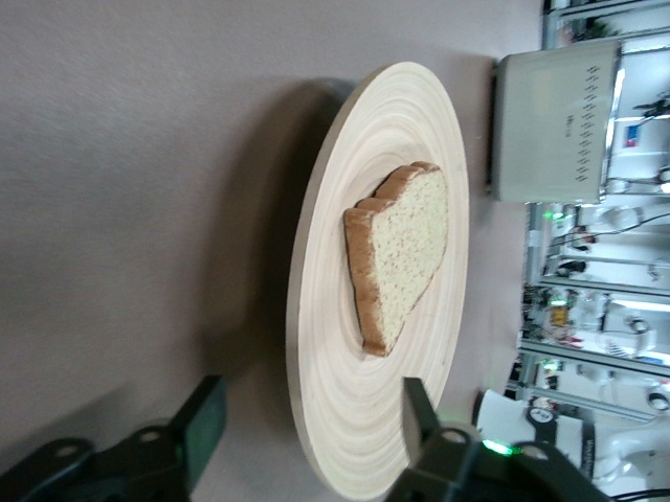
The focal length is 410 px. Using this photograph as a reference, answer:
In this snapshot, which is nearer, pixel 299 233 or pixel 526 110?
pixel 299 233

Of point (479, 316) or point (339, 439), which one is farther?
point (479, 316)

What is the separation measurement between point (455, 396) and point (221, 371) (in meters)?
0.55

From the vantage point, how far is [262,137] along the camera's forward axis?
0.21m

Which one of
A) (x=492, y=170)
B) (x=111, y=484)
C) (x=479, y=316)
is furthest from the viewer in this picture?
(x=479, y=316)

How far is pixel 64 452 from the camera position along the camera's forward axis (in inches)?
4.02

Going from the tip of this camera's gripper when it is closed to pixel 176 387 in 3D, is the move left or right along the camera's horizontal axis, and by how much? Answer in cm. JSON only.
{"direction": "left", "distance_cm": 6.1}

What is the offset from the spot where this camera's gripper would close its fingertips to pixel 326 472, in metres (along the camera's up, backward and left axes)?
(-0.052, -0.049, -0.004)

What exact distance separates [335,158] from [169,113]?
0.08m

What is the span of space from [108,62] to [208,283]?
3.79 inches

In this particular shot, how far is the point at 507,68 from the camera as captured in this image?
661 mm

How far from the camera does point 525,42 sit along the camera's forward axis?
0.95 metres

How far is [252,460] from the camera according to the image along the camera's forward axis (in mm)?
228

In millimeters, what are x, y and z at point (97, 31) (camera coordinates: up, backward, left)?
(76, -136, 81)

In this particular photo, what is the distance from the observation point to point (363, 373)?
29.9 centimetres

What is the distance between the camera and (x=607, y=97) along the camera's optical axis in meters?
0.59

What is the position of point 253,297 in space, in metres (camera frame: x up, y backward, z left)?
(-0.022, -0.216, 0.045)

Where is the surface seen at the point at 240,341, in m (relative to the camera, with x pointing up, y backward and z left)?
(-0.045, -0.210, 0.051)

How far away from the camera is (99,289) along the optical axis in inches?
5.70

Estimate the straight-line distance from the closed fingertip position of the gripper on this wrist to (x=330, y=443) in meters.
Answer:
0.08

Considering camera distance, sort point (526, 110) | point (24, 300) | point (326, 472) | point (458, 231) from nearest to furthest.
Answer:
1. point (24, 300)
2. point (326, 472)
3. point (458, 231)
4. point (526, 110)

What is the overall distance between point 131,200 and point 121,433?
91mm

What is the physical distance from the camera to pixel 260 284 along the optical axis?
21.9cm

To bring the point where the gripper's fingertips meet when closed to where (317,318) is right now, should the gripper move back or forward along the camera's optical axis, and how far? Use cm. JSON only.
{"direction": "forward", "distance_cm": 6.3}

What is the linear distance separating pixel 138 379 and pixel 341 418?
0.447ft

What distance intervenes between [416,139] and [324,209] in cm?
15.5

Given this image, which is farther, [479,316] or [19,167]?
[479,316]
